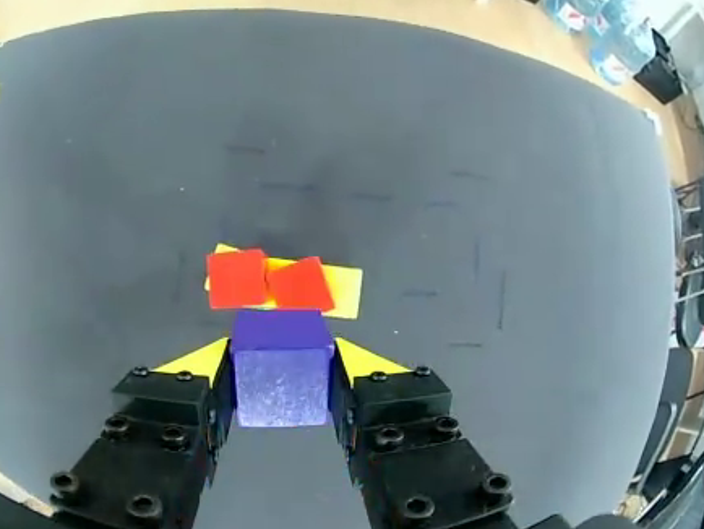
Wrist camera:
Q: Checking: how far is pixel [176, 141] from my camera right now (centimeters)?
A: 28.3 cm
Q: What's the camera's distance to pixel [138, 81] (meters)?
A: 0.280 m
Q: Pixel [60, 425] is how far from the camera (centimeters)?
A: 24.5 cm
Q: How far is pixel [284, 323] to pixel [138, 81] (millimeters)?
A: 342 mm
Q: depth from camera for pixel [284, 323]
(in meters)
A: 0.112 m
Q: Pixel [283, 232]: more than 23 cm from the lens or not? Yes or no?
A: yes
